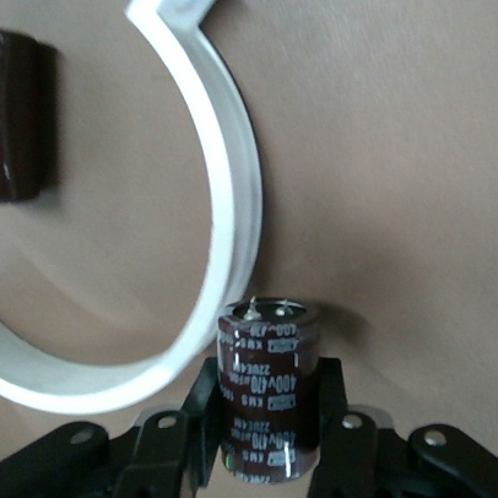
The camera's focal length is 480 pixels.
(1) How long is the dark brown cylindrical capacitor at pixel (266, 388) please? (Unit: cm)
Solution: around 5.0 cm
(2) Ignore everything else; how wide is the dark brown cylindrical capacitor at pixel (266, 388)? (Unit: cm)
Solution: around 2.7 cm
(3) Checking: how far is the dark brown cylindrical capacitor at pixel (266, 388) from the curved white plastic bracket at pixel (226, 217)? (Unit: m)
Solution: around 0.052 m
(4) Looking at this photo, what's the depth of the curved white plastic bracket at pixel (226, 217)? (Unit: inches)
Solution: around 5.8 in
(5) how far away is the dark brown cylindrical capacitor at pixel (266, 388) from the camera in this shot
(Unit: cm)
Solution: around 12.5 cm
